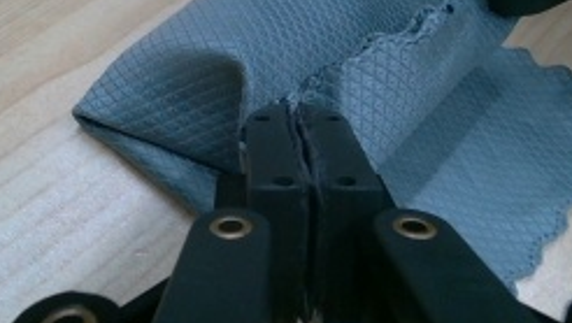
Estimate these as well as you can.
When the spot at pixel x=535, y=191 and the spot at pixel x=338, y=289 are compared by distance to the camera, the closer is the spot at pixel x=338, y=289.
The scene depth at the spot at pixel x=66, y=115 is fourteen centimetres.
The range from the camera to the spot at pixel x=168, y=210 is thirteen centimetres.
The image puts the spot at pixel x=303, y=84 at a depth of twelve centimetres.
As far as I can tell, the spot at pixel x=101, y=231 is thirteen centimetres from the camera.
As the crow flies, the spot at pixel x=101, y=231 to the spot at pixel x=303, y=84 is six centimetres.
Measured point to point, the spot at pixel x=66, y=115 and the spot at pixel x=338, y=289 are ten centimetres apart.
